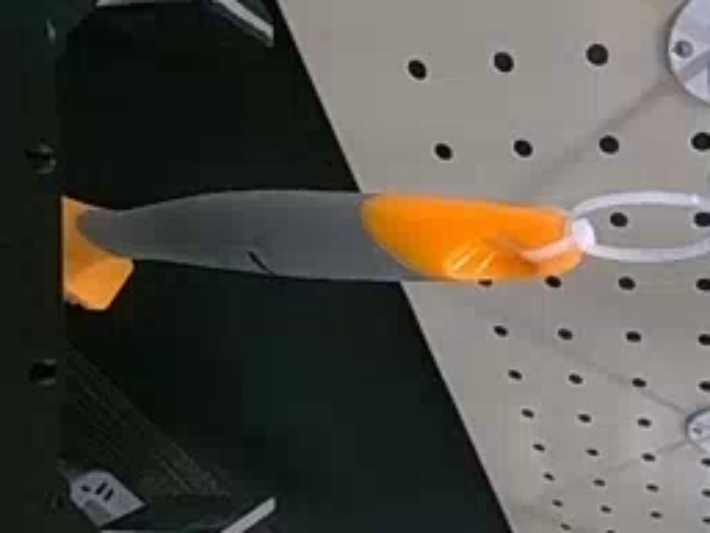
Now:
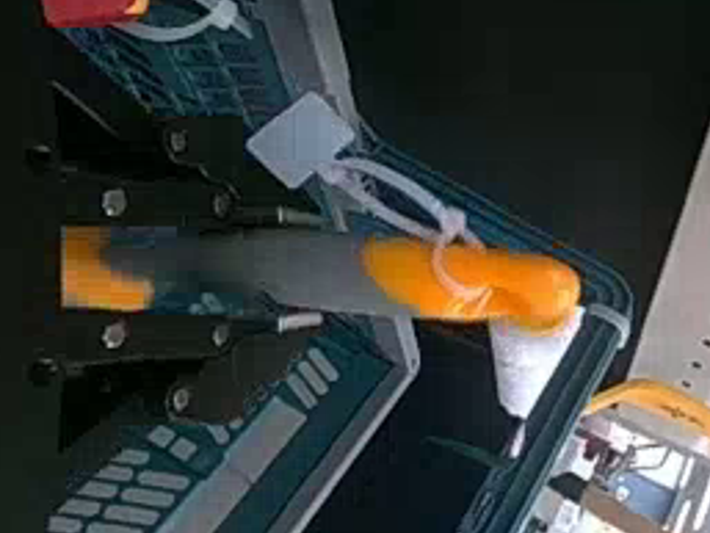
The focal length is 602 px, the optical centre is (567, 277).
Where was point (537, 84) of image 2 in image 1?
[347, 471]
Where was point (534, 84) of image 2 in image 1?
[345, 471]
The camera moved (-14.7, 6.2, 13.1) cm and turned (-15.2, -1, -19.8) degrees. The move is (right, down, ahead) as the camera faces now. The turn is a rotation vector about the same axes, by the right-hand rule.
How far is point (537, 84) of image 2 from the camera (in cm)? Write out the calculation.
Same point in image 1: (347, 471)
Lens distortion: small
Without the rotation = (347, 471) rotated by (15.2, 1, 19.8) degrees = (342, 228)
Disparity in x = 342 - 537 = -195 px
Pixels from centre = 342 - 567 = -225 px
Depth = (focal length * move right - pixels from centre * move ahead) / disparity = (602 * (-14.7) - (-225) * 13.1) / (-195) = (-8849.4 - (-2947.5)) / (-195) = -5901.9 / (-195) = 30.3 cm
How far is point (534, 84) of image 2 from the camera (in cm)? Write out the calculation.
Same point in image 1: (345, 471)
Lens distortion: small
Without the rotation = (345, 471) rotated by (15.2, 1, 19.8) degrees = (340, 227)
Disparity in x = 340 - 534 = -194 px
Pixels from centre = 340 - 567 = -227 px
Depth = (focal length * move right - pixels from centre * move ahead) / disparity = (602 * (-14.7) - (-227) * 13.1) / (-194) = (-8849.4 - (-2973.7)) / (-194) = -5875.7 / (-194) = 30.3 cm
